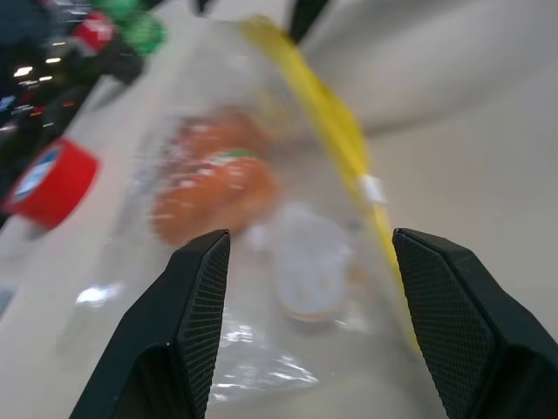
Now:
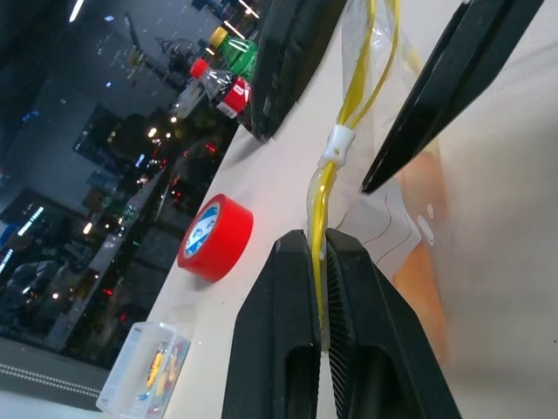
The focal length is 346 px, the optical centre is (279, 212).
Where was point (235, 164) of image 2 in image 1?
[95, 110]
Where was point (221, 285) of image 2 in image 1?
[57, 234]
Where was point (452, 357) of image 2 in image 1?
hidden
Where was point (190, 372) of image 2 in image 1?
[7, 322]
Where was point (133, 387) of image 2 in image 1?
out of view
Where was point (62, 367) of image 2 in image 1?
out of view
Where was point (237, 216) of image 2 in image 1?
[80, 162]
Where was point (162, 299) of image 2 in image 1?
out of view
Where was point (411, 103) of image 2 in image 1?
moved
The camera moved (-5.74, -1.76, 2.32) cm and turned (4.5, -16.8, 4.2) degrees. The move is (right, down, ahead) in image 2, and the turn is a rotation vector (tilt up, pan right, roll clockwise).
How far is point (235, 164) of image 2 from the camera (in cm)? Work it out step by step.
In image 1: (95, 110)
Lens distortion: small
Corrected for the turn = (95, 110) rotated by (-4.5, 16.8, -4.2) degrees = (207, 156)
Parallax in x = 207 - 235 = -28 px
Pixels from centre = 207 - 279 = -72 px
Depth = (focal length * move right - pixels from centre * move ahead) / parallax = (346 * (-5.74) - (-72) * 2.32) / (-28) = (-1986.04 - (-167.04)) / (-28) = -1819 / (-28) = 65.0 cm
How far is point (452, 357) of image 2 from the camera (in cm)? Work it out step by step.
In image 1: hidden, so can't triangulate
Depth by eye: about 16.1 cm
